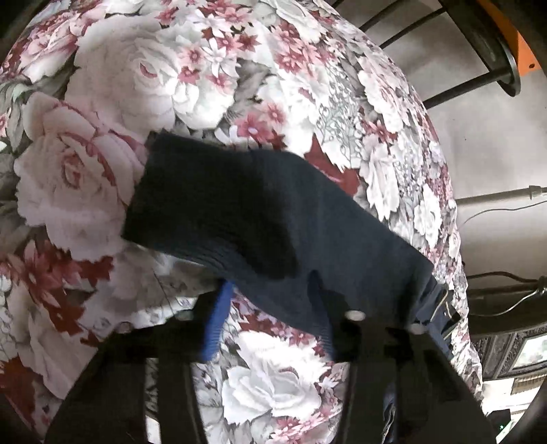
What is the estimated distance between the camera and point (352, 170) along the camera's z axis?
0.488ft

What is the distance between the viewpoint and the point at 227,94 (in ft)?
0.299

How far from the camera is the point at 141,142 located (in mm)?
76

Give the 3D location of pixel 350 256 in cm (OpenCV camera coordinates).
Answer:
(5.9, 2.3, 14.8)

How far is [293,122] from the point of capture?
115 millimetres

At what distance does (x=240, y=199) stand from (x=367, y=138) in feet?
0.423

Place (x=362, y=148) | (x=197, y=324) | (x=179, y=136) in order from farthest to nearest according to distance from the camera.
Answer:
1. (x=362, y=148)
2. (x=179, y=136)
3. (x=197, y=324)

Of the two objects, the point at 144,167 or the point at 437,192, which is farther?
the point at 437,192

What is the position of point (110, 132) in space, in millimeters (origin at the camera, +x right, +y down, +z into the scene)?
(-69, -40, 64)

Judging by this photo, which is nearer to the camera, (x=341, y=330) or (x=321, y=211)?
(x=341, y=330)

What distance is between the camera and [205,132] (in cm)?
9.2

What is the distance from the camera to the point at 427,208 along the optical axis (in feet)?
0.771

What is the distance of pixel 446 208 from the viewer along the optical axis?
263mm

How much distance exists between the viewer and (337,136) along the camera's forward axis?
0.137 metres

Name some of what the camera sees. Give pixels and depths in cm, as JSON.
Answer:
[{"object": "floral cloth", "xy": [143, 85], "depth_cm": 6.8}]

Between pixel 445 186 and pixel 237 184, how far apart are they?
1.146 feet

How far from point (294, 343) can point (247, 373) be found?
0.125ft

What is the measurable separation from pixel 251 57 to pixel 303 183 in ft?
0.267
